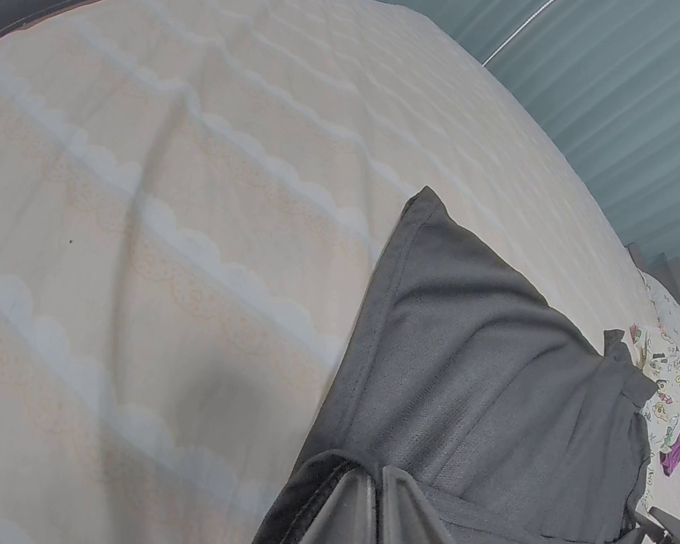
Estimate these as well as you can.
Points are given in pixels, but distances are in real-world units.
The vector from the point at <250, 261> to the point at <440, 196> has a length of one hundred ninety-two millimetres.
Between the point at <280, 313> and the point at <485, 92>, the one lying at greater depth is the point at <485, 92>.
The distance between the camera and the point at <250, 261> comes out to one hundred forty-seven millimetres.
In this photo, of the point at <494, 363> and the point at <580, 397>, the more distant one is the point at <580, 397>.
The point at <440, 196> appears at a camera distance of two hundred sixty-three millimetres.
The point at <573, 330> sits two hundred sixty-six millimetres from the camera.
The actual distance between the point at <573, 330> and the point at <494, 363> is close to one hundred eighty-five millimetres.
The straight-line distance between the point at <485, 92> and the point at <580, 397> is seven hundred fifty millimetres.
